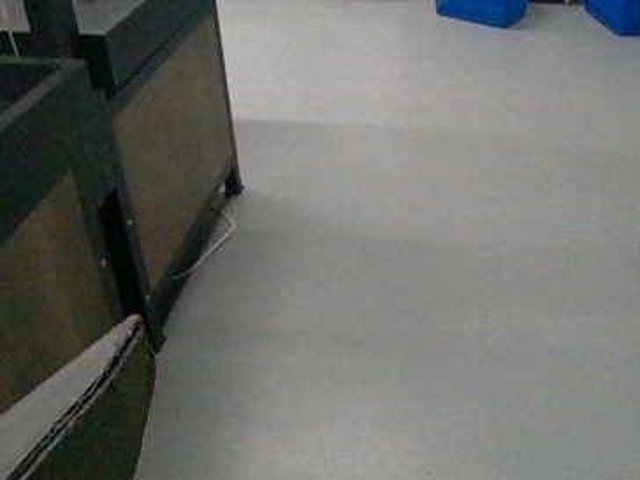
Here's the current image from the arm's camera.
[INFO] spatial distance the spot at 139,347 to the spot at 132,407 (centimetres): 0.8
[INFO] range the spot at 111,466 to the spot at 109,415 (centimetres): 0.7
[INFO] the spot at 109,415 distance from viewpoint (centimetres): 9.0
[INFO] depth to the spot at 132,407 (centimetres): 9.7
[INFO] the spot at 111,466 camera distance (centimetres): 9.2
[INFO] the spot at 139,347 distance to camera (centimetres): 9.8
